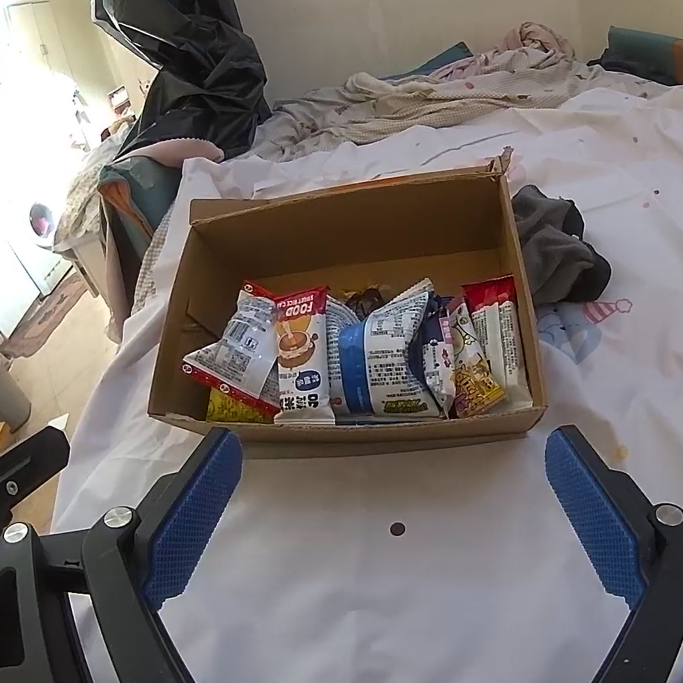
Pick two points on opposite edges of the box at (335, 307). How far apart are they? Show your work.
True size ≈ 20.9 cm
Edge pixels: (322, 191), (353, 454)
Size in the image = √((353 − 322)² + (454 − 191)²) = 265 px
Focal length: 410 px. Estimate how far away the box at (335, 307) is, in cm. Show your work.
Distance from the camera = focal length × true size / size in the image = 410 × 20.9 / 265 = 32.3 cm
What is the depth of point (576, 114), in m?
0.694
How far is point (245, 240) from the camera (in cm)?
36.5
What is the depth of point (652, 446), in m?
0.242
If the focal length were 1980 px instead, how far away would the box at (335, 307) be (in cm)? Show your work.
Distance from the camera = focal length × true size / size in the image = 1980 × 20.9 / 265 = 156.2 cm
